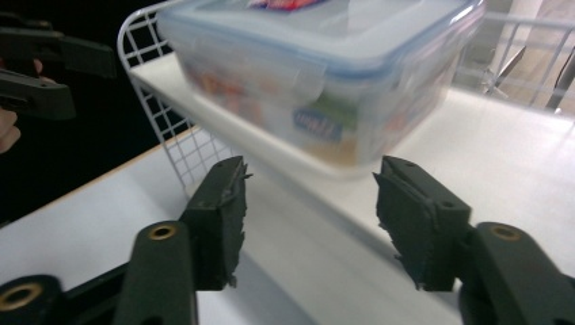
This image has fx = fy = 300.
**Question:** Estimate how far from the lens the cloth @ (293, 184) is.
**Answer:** Not in frame.

**Question:** Which lies at a shorter distance from the camera: the container @ (326, 75) or the spot at (262, 301)?
**Answer:** The container @ (326, 75).

